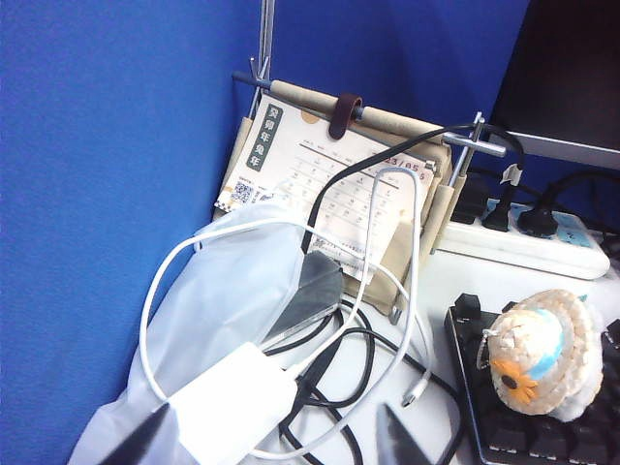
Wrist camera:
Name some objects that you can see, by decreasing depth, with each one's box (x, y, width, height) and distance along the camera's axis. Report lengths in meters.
black power plug: [450, 173, 38, 52]; 0.471 m
black power plug: [481, 184, 35, 48]; 0.471 m
black power plug: [517, 203, 41, 34]; 0.465 m
white power strip: [438, 203, 172, 76]; 0.459 m
black cable: [541, 170, 79, 33]; 0.456 m
paper desk calendar: [215, 95, 219, 184]; 0.394 m
black cable: [483, 124, 42, 46]; 0.368 m
black monitor: [491, 0, 129, 170]; 0.363 m
beige fabric stand: [222, 80, 243, 235]; 0.361 m
black cable: [301, 124, 175, 129]; 0.336 m
black cable: [304, 300, 72, 108]; 0.313 m
white plastic bag: [69, 202, 234, 263]; 0.306 m
black cable: [281, 327, 184, 138]; 0.276 m
black cable: [280, 387, 83, 78]; 0.267 m
black keyboard: [445, 294, 175, 171]; 0.258 m
small straw hat: [487, 290, 116, 131]; 0.243 m
white power adapter: [169, 343, 128, 122]; 0.228 m

